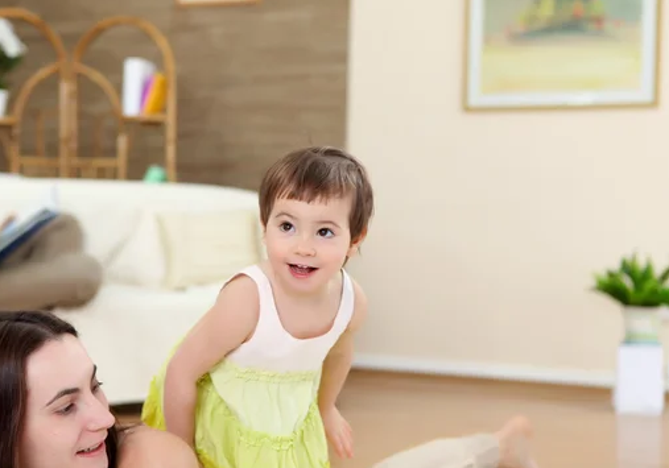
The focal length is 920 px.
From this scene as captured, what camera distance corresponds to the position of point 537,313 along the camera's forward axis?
4.29m

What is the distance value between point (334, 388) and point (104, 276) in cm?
199

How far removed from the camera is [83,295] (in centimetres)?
289

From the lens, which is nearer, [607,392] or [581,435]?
[581,435]

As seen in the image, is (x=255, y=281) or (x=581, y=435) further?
(x=581, y=435)

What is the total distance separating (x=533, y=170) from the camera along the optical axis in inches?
169

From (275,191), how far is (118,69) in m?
3.67

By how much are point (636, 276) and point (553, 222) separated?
1.96 feet

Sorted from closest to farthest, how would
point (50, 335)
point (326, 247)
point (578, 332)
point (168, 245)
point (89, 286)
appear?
point (50, 335) → point (326, 247) → point (89, 286) → point (168, 245) → point (578, 332)

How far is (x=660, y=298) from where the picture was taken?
372 centimetres

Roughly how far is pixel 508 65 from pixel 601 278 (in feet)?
3.71

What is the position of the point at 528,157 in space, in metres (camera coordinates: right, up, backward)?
(0.91, 0.36, -4.31)

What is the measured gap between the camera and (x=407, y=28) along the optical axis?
4.48 meters

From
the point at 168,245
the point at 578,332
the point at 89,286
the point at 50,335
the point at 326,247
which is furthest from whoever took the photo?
the point at 578,332

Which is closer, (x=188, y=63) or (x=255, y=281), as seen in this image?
(x=255, y=281)

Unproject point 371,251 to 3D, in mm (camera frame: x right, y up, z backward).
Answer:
(182, -85, -4520)

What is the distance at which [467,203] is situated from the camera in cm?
439

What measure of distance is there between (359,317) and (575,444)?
1.75 meters

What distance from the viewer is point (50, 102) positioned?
16.2 ft

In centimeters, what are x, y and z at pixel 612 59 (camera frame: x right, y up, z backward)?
(127, 79, -421)

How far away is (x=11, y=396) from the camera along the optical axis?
1.08 meters

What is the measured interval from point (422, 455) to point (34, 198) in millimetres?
2051

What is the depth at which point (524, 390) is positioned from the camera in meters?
4.06
